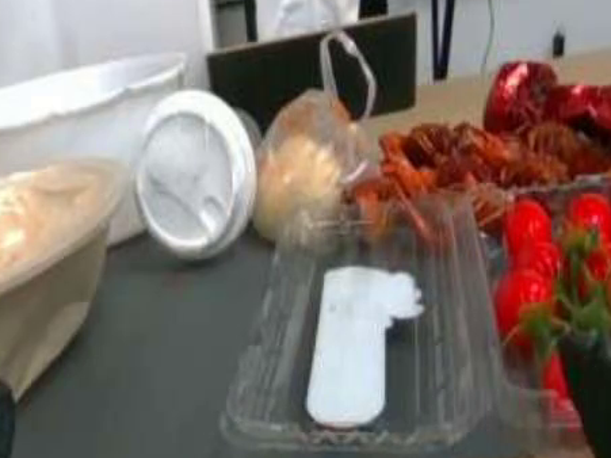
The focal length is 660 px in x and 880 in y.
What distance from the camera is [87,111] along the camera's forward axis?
1.484 ft

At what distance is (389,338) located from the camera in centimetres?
32.7

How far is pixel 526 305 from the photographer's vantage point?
0.31 meters

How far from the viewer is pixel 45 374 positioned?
348 millimetres

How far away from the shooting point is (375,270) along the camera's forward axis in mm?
381

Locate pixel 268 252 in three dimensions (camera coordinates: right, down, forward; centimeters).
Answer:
(-2.6, 1.4, 45.5)

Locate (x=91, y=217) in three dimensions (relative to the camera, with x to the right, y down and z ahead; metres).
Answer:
(-0.107, -0.004, 0.322)

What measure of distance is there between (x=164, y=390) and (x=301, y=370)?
72 millimetres

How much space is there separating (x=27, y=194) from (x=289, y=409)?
232mm

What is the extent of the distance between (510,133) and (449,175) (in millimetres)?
79

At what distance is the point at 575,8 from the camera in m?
2.99

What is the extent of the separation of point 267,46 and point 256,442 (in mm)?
484

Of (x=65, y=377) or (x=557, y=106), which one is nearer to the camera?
(x=65, y=377)

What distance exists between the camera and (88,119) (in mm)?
455

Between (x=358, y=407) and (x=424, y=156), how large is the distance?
0.29 m

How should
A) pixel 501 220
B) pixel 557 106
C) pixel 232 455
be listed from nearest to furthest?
pixel 232 455, pixel 501 220, pixel 557 106

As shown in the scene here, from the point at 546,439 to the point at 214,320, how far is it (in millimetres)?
192

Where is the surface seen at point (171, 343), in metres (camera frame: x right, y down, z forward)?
(-0.076, 0.049, 0.365)

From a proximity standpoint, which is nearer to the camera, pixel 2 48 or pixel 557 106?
pixel 557 106

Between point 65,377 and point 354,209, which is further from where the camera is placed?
point 354,209

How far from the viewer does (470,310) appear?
0.30 m

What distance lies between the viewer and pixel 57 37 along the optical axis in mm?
764

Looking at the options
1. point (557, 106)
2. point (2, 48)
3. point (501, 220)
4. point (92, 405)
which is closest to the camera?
point (92, 405)
